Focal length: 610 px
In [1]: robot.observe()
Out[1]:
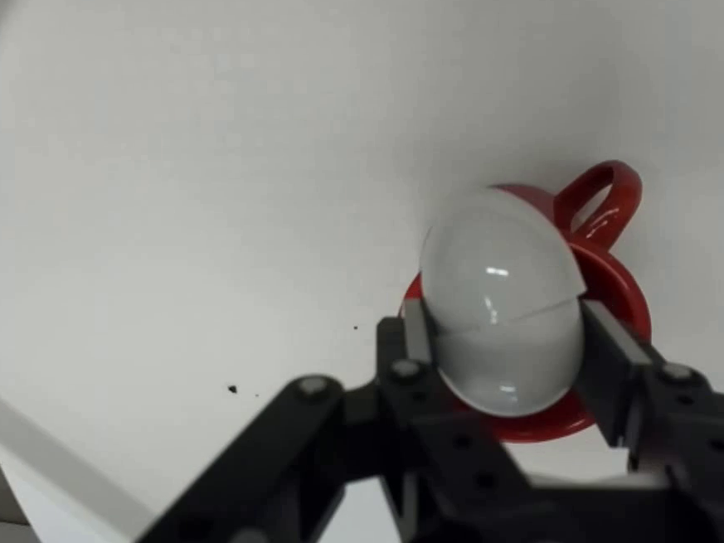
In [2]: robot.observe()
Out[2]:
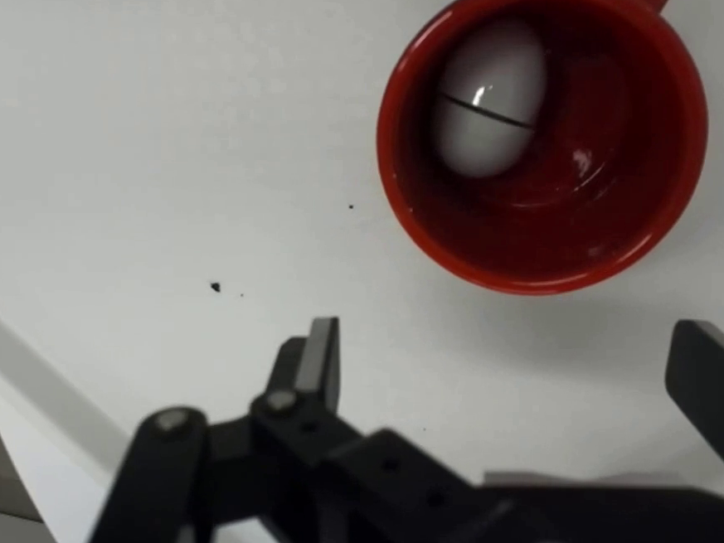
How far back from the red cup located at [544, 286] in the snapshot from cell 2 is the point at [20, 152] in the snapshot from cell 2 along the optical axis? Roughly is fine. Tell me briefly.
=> The point at [20, 152] in the snapshot from cell 2 sits 13 cm further back.
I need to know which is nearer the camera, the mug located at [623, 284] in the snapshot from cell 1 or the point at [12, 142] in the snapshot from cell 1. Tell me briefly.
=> The mug located at [623, 284] in the snapshot from cell 1 is nearer the lens.
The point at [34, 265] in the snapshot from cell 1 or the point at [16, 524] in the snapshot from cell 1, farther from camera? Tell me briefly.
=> The point at [16, 524] in the snapshot from cell 1 sits farther back.
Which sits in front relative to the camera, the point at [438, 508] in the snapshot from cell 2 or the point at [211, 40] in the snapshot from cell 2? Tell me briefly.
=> Looks like the point at [438, 508] in the snapshot from cell 2.
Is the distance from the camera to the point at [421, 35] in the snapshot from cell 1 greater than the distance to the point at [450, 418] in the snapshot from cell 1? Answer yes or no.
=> Yes.
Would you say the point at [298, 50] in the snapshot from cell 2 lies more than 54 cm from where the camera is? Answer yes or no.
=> No.
